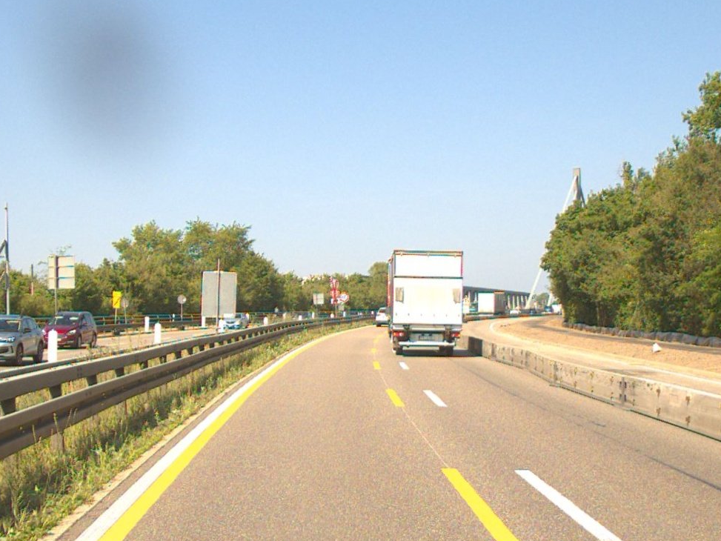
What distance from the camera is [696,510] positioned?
30.7ft

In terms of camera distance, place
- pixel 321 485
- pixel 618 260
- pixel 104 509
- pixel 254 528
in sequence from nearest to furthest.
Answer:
pixel 254 528 → pixel 104 509 → pixel 321 485 → pixel 618 260

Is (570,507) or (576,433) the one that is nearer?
(570,507)

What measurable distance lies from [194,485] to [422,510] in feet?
7.36

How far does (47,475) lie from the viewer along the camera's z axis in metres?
10.5

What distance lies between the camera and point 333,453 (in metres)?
12.7

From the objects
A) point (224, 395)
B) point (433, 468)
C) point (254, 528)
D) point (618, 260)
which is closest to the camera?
point (254, 528)

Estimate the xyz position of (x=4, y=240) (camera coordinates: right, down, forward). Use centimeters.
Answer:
(-2213, -178, 7397)

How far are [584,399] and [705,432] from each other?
17.4 ft

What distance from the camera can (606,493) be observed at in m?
10.2

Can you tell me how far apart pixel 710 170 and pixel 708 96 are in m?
25.2

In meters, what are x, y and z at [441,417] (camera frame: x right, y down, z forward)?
(1.15, 2.01, 17.10)

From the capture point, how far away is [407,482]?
10.8 m

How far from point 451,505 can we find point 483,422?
714 cm

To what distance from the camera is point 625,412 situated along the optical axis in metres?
18.4

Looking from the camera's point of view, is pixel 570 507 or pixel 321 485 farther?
pixel 321 485

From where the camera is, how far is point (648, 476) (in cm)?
1126

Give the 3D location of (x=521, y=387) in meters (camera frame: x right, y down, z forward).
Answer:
(3.24, 2.25, 24.11)

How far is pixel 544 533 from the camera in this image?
8.29m

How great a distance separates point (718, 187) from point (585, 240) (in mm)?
26635

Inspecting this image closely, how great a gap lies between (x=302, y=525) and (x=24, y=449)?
8.43 feet

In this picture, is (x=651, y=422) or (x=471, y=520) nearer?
(x=471, y=520)

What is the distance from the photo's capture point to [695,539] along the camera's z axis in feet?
26.8
